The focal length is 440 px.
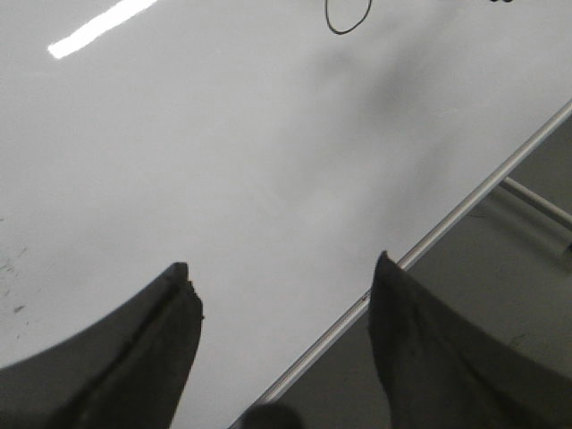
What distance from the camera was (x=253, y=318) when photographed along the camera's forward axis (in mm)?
404

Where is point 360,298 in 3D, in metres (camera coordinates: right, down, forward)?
(0.078, 0.110, 0.462)

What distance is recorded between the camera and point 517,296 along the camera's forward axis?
112.9cm

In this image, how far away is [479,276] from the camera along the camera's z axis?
1171 millimetres

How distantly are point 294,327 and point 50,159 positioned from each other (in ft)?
0.859

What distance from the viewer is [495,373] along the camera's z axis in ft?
0.230

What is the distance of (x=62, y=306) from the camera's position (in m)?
0.319

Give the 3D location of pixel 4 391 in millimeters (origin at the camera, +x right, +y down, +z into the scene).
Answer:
(-41, 28, 64)

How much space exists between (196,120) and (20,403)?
292mm

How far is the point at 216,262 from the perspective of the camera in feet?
1.223

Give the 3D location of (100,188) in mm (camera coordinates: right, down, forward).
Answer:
(-133, -5, 315)

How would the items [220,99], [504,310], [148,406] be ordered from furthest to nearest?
[504,310], [220,99], [148,406]

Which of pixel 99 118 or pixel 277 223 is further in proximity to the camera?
pixel 277 223

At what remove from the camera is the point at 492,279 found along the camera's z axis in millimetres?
1163

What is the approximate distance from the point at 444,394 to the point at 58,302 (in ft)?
1.011

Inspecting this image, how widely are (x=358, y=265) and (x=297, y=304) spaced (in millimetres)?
77

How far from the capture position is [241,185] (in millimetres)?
369

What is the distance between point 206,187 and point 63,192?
0.102 m

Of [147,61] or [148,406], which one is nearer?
[148,406]

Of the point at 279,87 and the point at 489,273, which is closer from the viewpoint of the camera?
the point at 279,87

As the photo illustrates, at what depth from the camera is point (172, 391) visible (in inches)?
4.00

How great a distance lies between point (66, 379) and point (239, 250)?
1.032ft

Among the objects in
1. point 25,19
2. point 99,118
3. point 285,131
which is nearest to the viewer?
point 25,19
